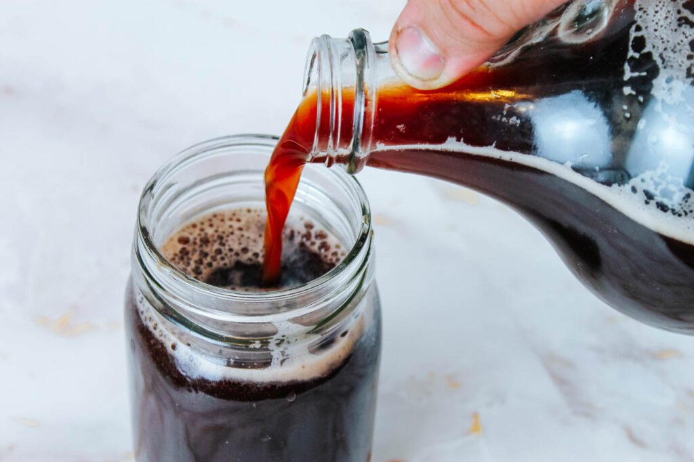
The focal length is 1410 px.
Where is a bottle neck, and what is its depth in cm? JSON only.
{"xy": [344, 95], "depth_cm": 39.1}
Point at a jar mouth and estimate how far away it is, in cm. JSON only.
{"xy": [227, 296], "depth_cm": 40.4}
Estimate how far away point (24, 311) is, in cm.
54.3
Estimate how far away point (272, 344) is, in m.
0.418
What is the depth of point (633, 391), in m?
0.545
